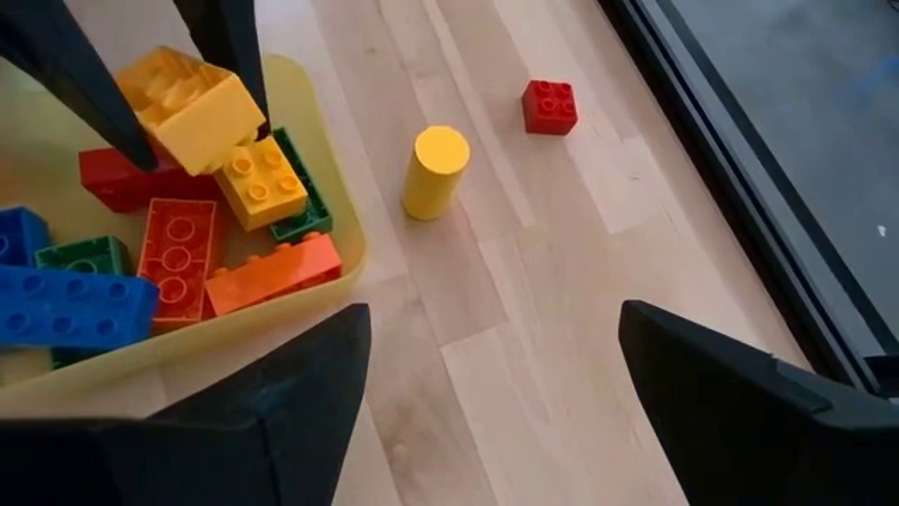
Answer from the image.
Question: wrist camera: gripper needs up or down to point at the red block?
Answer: up

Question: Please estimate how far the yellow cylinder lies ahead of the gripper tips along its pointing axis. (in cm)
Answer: 13.8

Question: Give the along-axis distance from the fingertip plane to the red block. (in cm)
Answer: 23.7

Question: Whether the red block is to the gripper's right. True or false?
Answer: True

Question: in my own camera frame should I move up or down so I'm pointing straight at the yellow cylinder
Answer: up

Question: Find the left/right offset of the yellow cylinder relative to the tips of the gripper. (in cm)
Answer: left 1.8

